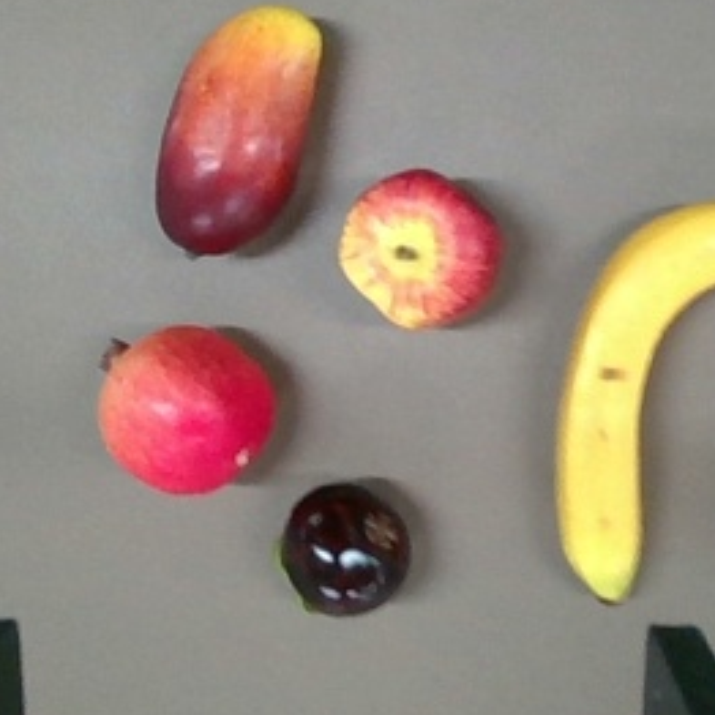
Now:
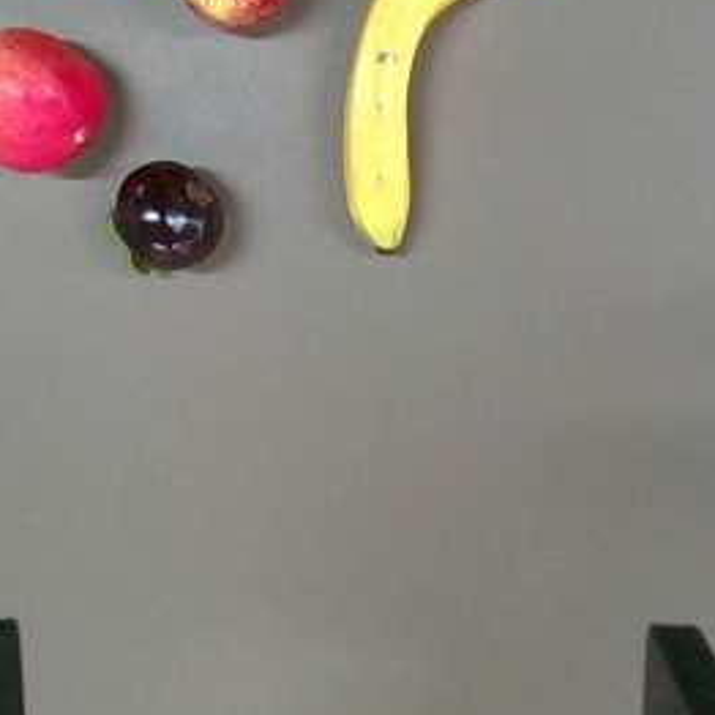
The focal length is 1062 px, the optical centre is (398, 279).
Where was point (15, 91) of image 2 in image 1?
[167, 415]
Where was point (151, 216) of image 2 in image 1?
[323, 556]
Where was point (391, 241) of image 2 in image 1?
[616, 592]
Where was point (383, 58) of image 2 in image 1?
[607, 374]
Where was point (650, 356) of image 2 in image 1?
out of view
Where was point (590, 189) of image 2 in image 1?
out of view
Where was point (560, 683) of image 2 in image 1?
out of view
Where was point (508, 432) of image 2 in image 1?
out of view
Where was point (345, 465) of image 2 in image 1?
out of view
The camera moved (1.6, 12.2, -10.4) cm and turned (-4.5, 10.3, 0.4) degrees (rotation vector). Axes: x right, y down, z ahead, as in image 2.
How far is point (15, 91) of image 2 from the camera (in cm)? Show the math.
In image 1: (167, 415)
Lens distortion: small
Without the rotation = (167, 415) rotated by (4.5, -10.3, -0.4) degrees = (-40, 338)
Disparity in y = 338 - 91 = 247 px
Pixels from centre = 338 - 279 = 59 px
Depth = (focal length · move down - pixels from centre · move ahead) / disparity = (1062 · 12.2 - 59 · (-10.4)) / 247 = (12956.4 - (-613.6)) / 247 = 13570 / 247 = 54.9 cm
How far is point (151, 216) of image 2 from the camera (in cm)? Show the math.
In image 1: (323, 556)
Lens distortion: small
Without the rotation = (323, 556) rotated by (4.5, -10.3, -0.4) degrees = (131, 476)
Disparity in y = 476 - 216 = 260 px
Pixels from centre = 476 - 279 = 197 px
Depth = (focal length · move down - pixels from centre · move ahead) / disparity = (1062 · 12.2 - 197 · (-10.4)) / 260 = (12956.4 - (-2048.8)) / 260 = 15005.2 / 260 = 57.7 cm
